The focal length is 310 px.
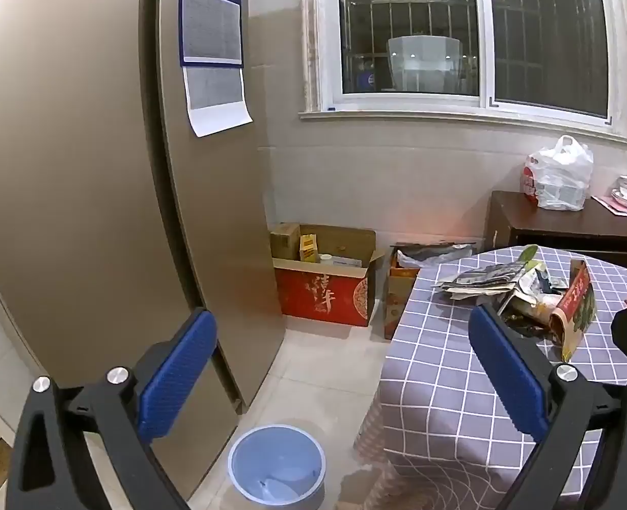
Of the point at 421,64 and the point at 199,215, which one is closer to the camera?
the point at 199,215

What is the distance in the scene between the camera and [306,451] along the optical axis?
2.464 ft

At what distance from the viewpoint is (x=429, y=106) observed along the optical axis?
1.16 meters

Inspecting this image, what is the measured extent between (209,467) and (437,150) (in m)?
1.46

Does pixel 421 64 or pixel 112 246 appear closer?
pixel 112 246

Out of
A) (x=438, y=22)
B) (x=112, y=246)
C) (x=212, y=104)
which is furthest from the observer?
(x=438, y=22)

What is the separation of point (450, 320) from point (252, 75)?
1333 mm

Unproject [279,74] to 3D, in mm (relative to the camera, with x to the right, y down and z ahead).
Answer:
(-168, -792, 1225)

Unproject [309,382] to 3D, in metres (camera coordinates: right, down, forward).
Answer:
(-0.022, 0.510, 1.188)

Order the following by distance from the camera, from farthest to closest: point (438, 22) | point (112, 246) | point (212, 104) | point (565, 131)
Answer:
point (438, 22)
point (565, 131)
point (212, 104)
point (112, 246)

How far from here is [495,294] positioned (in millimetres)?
391

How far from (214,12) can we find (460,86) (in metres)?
1.08

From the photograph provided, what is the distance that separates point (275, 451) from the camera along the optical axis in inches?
31.13

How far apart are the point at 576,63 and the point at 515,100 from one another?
1.299 feet

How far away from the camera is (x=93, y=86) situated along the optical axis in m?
0.39

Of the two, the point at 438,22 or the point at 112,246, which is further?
the point at 438,22

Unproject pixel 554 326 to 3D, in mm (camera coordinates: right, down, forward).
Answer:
(330, 112, 336)

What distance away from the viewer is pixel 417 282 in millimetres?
533

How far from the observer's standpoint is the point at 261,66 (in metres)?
1.23

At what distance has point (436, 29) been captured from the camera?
3.464 ft

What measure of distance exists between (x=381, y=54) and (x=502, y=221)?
3.021ft

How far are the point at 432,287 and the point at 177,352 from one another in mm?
496

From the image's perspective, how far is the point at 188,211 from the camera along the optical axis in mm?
712
